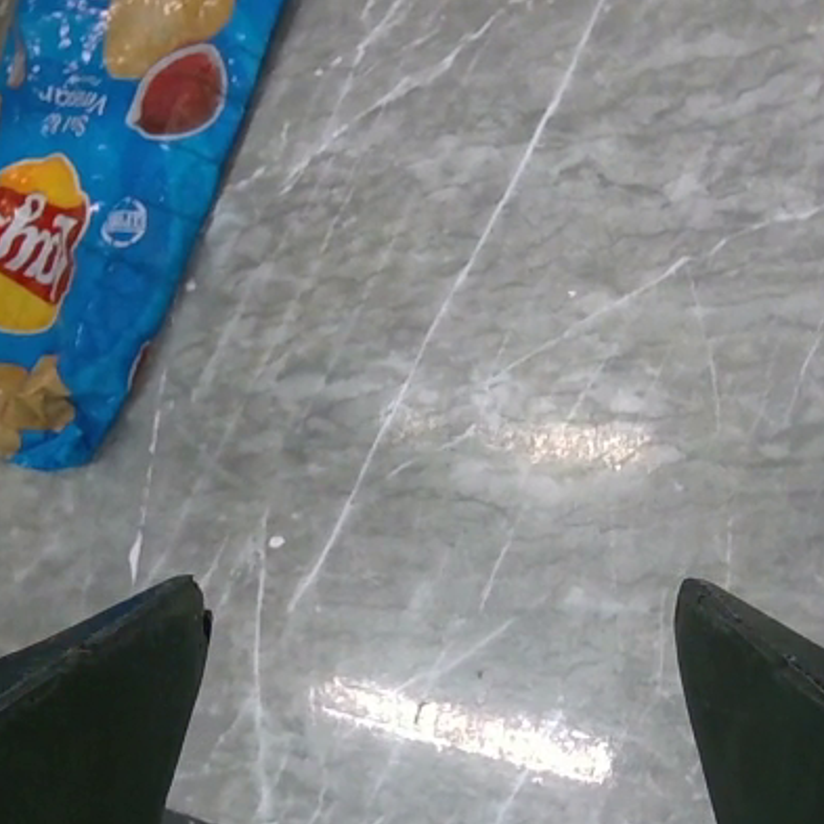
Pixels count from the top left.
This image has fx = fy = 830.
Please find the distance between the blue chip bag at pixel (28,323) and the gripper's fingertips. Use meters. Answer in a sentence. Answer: The straight-line distance between the gripper tips and the blue chip bag is 0.38 meters.
